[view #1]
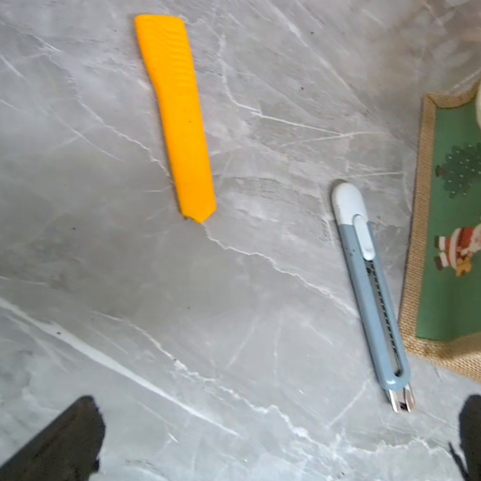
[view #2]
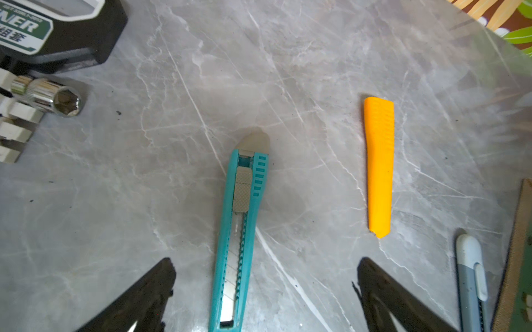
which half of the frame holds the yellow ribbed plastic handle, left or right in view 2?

right

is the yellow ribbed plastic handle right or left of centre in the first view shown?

left

